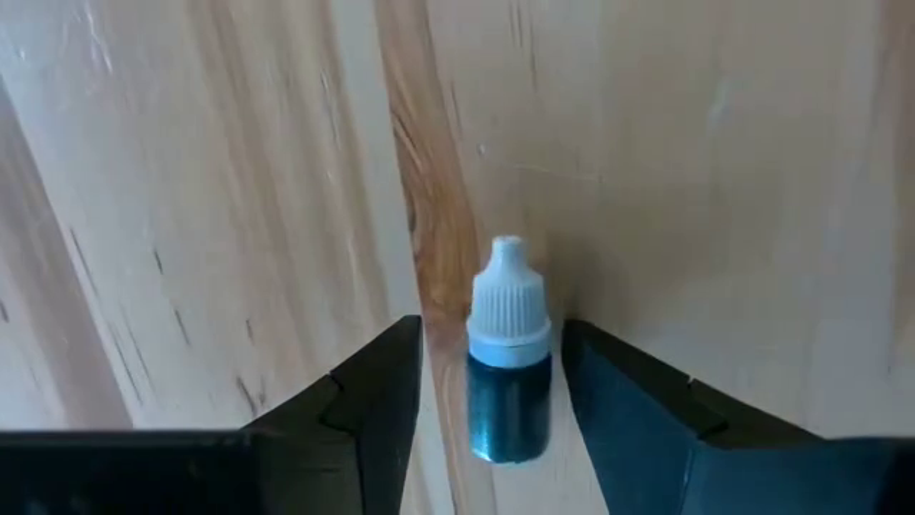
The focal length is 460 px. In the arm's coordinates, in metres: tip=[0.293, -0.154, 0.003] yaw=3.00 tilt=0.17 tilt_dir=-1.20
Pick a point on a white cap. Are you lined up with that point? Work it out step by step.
White cap: at (508, 305)
Going straight down, the gripper lands at: (503, 341)
Offset right in the image: about 0.001 m
Offset up in the image: about 0.012 m
Image right, in the arm's axes = (cos(yaw), sin(yaw)) = (cos(3.00), sin(3.00)) = (-0.990, 0.141)
Image up, in the arm's axes = (-sin(yaw), cos(yaw)) = (-0.141, -0.990)
Move = offset right * image right + offset up * image up = 0.001 * (-0.990, 0.141) + 0.012 * (-0.141, -0.990) = (-0.003, -0.012) m
New position = tip + move = (0.293, -0.154) + (-0.003, -0.012) = (0.290, -0.166) m
Distance to move = sqrt((-0.003)^2 + (-0.012)^2) = 0.012 m
Lined up (within 0.02 m)? 0.012 < 0.02, so yes
